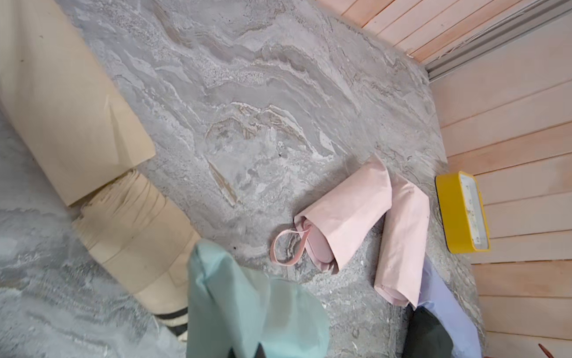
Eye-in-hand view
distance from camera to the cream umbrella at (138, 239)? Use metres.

The cream umbrella at (138, 239) lies at roughly 0.183 m from the camera.

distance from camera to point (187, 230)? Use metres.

Point (187, 230) lies at roughly 0.213 m from the camera.

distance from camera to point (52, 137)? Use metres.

Point (52, 137) lies at roughly 0.178 m from the camera.

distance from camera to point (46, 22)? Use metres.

Point (46, 22) lies at roughly 0.182 m from the camera.

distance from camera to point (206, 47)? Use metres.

Point (206, 47) lies at roughly 0.315 m from the camera.

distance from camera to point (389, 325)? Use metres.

Point (389, 325) lies at roughly 0.421 m from the camera.

